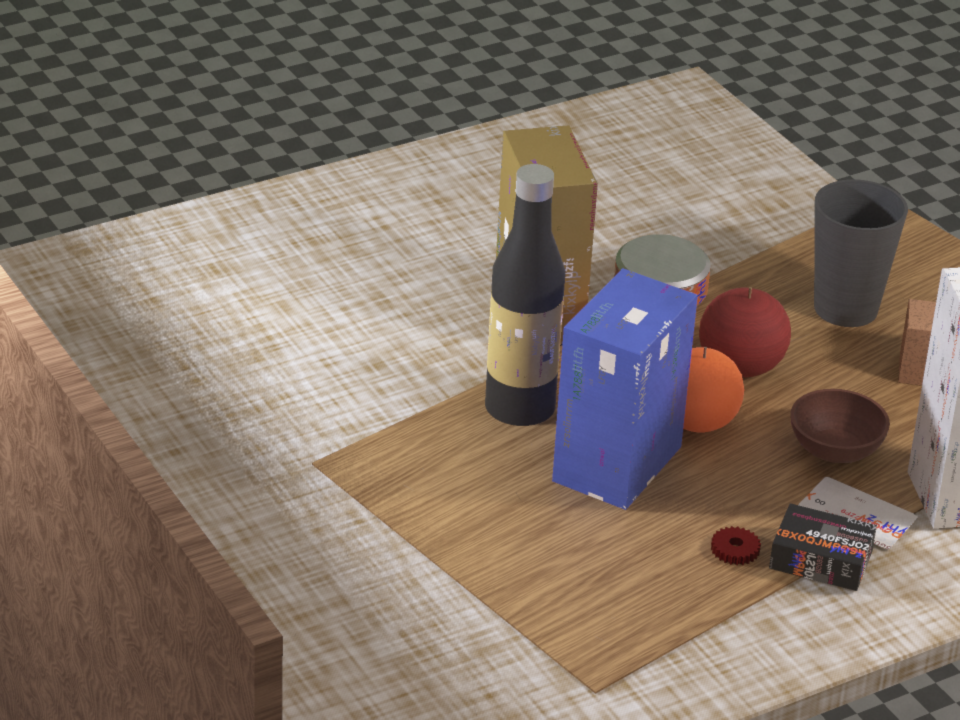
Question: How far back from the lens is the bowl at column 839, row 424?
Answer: Approximately 2.38m

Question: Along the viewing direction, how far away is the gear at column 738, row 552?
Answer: Approximately 2.23m

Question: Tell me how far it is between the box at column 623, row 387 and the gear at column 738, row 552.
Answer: Approximately 0.16m

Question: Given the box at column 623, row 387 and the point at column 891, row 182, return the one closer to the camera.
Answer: The box at column 623, row 387

